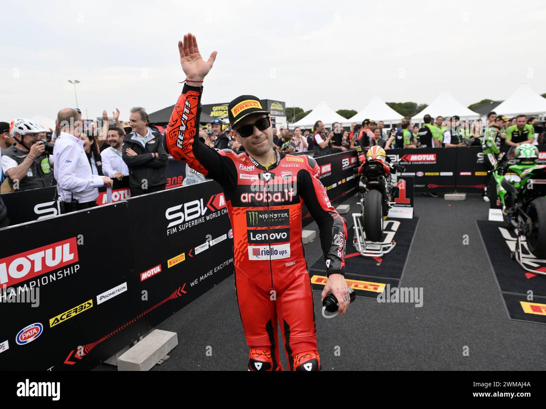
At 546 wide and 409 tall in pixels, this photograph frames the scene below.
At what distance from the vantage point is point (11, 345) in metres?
2.46

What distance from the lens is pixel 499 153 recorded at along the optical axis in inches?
350

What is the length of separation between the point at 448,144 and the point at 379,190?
654cm

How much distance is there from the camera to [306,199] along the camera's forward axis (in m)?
2.20

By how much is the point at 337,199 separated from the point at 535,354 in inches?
265

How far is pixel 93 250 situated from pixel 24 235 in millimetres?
593

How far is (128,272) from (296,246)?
6.50ft

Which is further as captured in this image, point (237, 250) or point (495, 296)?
point (495, 296)

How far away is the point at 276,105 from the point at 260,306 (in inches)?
1395

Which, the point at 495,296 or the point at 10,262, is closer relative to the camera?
the point at 10,262

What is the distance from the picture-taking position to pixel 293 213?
7.11ft

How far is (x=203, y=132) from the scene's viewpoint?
606cm

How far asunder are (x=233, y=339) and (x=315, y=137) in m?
8.00

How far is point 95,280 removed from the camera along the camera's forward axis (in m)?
3.08

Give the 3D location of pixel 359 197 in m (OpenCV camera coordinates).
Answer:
(2.57, -0.21, 10.80)

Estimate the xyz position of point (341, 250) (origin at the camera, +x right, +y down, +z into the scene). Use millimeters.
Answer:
(385, 260, 2046)

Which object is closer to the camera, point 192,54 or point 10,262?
point 192,54

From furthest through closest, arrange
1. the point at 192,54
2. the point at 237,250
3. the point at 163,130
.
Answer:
the point at 163,130 → the point at 237,250 → the point at 192,54

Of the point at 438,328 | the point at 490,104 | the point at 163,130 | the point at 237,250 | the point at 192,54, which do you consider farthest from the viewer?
the point at 490,104

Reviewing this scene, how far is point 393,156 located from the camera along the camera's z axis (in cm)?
1080

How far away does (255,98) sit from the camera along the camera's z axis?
2.14 m

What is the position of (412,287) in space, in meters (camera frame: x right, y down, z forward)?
(1.74, 1.04, 4.52)

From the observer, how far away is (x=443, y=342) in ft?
10.9
